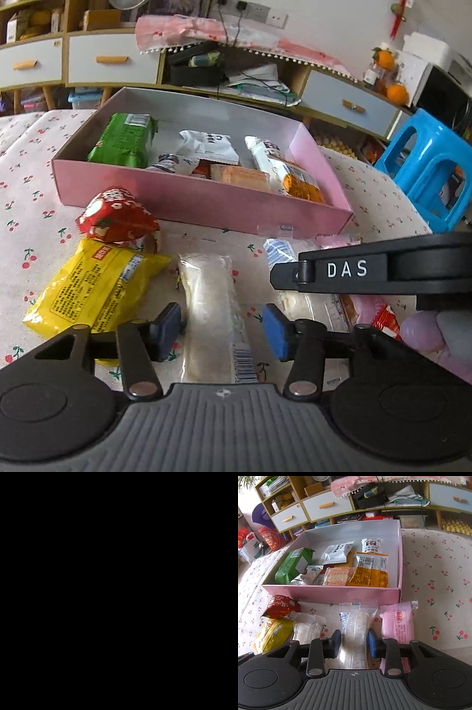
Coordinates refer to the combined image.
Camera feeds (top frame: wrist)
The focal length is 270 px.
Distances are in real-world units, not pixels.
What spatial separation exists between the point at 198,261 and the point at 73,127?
267 millimetres

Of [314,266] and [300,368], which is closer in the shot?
[300,368]

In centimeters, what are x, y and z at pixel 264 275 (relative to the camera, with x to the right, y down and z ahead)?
(2.1, 3.0, 20.3)

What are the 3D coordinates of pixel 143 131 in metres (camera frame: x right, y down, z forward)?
(-0.081, -0.093, 0.219)

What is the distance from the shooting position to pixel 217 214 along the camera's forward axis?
0.694ft

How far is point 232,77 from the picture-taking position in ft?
2.936

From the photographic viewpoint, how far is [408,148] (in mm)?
1089

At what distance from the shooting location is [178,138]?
313 millimetres

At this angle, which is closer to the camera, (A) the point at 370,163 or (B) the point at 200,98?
(B) the point at 200,98

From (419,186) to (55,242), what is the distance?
985 millimetres

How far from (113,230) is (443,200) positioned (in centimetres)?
168.0

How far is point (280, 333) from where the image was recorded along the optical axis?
0.107 meters

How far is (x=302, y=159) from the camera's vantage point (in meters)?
0.330

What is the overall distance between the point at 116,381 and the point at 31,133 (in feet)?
1.067

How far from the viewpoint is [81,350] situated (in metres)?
0.069

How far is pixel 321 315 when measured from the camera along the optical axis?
6.47 inches

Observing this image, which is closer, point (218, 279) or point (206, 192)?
point (218, 279)
